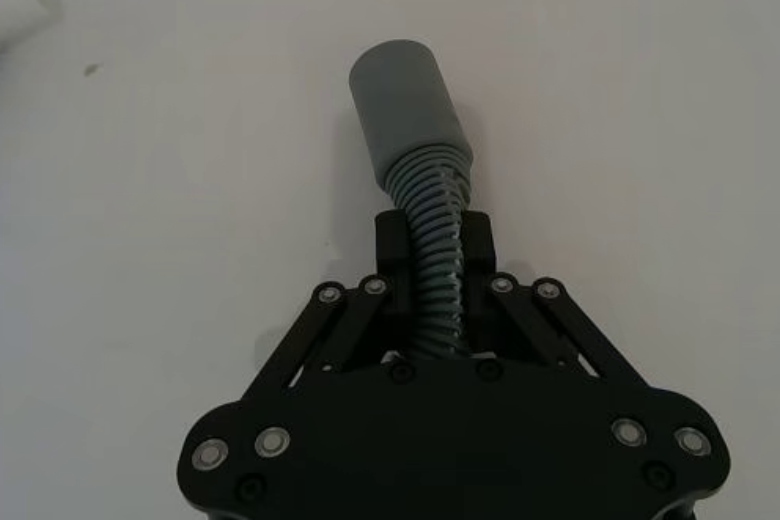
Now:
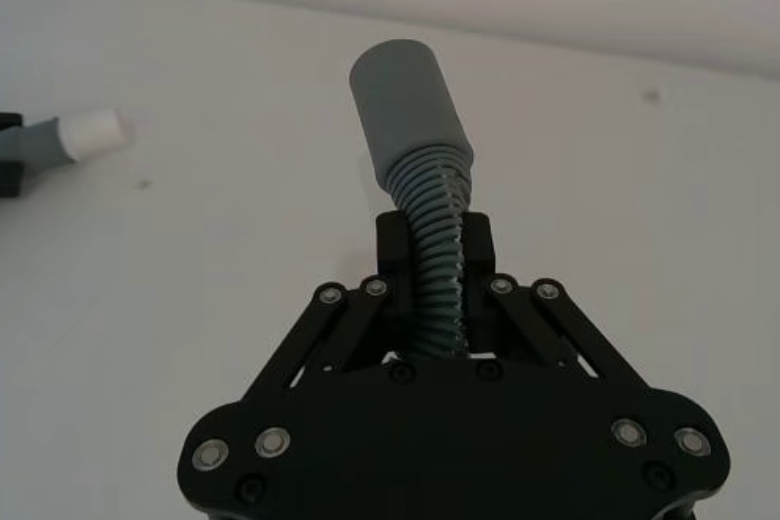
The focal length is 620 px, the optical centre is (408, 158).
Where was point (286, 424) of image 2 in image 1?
on the gripper
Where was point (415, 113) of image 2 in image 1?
moved
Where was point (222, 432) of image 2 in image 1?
on the gripper
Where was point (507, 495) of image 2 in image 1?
on the gripper
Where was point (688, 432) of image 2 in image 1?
on the gripper
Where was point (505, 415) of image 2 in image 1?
on the gripper
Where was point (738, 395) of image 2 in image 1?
out of view
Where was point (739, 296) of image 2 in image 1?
out of view
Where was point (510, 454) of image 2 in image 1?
on the gripper
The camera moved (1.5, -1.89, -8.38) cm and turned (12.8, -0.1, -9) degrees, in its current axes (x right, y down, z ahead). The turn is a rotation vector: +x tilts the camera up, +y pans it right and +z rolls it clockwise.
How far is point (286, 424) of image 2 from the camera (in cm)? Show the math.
Match in image 1: it moves with the camera, so can't triangulate
Depth by eye ≈ 10.6 cm
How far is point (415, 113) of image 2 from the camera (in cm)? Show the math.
Match in image 1: it moved, so can't triangulate
Depth by eye ≈ 18.0 cm
